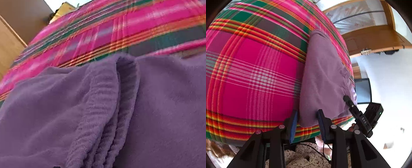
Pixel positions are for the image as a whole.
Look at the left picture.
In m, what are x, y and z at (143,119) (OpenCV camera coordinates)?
(0.029, 0.025, 0.131)

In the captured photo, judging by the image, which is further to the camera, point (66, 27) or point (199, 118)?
point (66, 27)

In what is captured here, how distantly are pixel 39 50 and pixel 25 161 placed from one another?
39.9 centimetres

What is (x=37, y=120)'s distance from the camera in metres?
0.17

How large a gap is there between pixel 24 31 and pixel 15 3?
0.24m

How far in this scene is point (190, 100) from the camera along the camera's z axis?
0.12 meters

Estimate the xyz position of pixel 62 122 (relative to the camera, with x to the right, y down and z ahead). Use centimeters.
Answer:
(-3.3, 3.1, 14.9)

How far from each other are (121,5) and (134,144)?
380 millimetres

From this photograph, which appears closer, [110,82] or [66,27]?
[110,82]

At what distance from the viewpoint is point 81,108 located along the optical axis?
0.15m

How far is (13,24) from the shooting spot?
1103mm

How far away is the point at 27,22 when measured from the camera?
122.6cm

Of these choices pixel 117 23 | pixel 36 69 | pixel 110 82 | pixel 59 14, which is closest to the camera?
pixel 110 82

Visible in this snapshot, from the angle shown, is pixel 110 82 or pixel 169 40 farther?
pixel 169 40

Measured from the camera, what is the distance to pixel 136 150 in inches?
4.59

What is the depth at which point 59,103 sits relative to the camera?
0.17m

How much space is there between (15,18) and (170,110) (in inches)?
50.40

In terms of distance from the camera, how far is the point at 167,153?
10.5 cm

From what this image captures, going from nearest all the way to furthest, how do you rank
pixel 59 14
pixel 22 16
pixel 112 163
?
pixel 112 163
pixel 22 16
pixel 59 14

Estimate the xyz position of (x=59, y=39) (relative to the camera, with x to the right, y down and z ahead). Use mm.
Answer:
(-107, -116, 455)

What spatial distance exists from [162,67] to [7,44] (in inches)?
48.93

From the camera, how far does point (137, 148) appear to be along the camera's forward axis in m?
0.12
